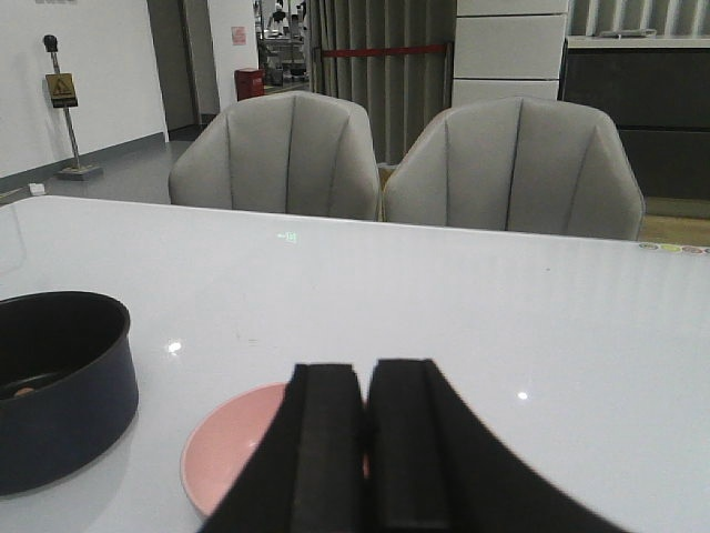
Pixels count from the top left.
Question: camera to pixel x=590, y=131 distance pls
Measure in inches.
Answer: 41.2 in

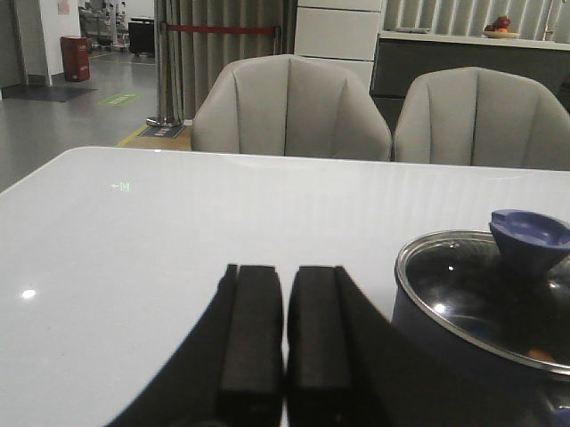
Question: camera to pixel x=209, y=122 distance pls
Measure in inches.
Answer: 39.9 in

